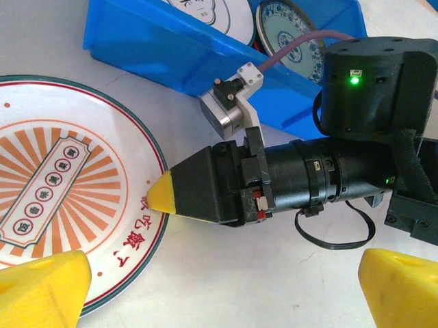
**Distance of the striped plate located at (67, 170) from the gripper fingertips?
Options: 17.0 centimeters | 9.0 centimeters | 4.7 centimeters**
17.0 centimeters

